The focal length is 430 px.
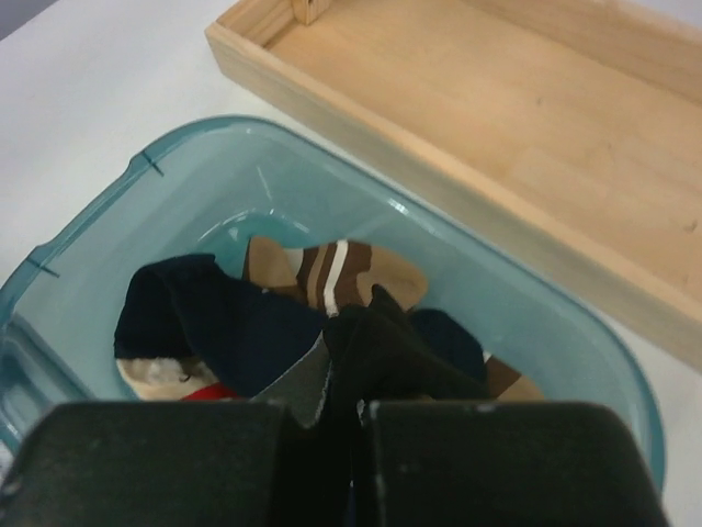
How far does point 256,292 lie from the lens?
12.20 inches

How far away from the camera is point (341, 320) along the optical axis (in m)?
0.138

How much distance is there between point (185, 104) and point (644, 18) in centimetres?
42.1

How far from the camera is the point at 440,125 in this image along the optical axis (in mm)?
387

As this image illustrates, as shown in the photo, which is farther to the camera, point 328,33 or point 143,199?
point 328,33

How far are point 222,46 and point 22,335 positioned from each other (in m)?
0.290

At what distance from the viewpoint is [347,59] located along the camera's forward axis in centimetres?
42.8

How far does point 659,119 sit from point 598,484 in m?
0.449

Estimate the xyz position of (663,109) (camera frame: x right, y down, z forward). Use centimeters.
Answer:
(27.8, -13.8, 37.5)

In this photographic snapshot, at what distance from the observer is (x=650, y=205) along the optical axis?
34.0cm

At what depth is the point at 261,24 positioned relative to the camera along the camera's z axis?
0.422m

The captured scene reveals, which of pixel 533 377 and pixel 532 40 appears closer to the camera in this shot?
pixel 533 377

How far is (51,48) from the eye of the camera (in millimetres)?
477

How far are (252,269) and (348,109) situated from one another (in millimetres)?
148

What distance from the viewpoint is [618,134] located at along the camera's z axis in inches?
14.53

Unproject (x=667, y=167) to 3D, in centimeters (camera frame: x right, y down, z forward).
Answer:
(26.5, -8.1, 35.3)

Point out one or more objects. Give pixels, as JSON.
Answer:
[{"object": "dark sock", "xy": [408, 352]}]
